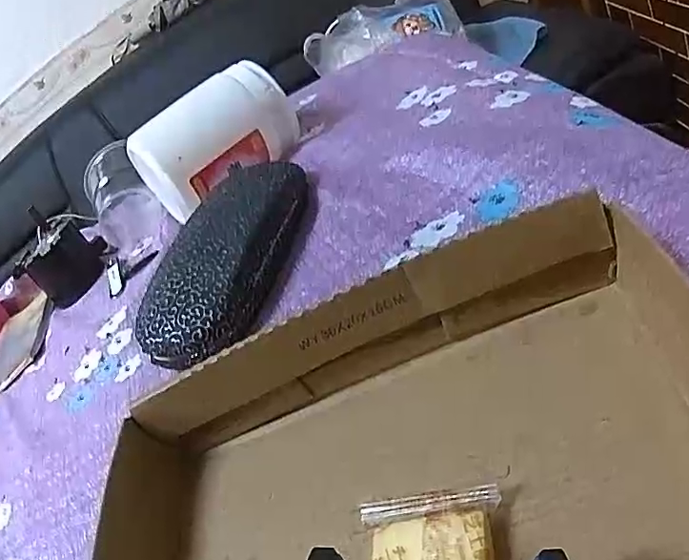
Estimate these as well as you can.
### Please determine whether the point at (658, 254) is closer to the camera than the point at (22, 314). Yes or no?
yes

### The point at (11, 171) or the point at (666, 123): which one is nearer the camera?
the point at (666, 123)

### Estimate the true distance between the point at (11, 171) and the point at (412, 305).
around 1508 mm

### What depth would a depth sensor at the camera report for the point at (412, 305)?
around 210 mm

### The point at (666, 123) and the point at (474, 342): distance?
around 975 mm

